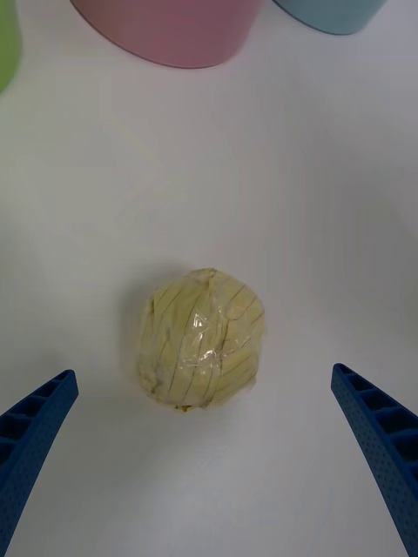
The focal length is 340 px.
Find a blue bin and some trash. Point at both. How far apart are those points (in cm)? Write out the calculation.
Blue bin: at (333, 13), depth ≈ 30.2 cm
Trash: at (202, 338), depth ≈ 14.2 cm
Offset across the image ≈ 28.5 cm
Depth offset = 30.2 - 14.2 = 16.0 cm
Distance = √(offset across the image² + depth offset²) = √(28.5² + 16.0²) = 32.7 cm
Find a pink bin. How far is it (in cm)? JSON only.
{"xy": [169, 30], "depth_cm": 22.2}
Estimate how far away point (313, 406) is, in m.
0.214
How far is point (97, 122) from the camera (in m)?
0.218
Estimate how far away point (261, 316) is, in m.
0.167
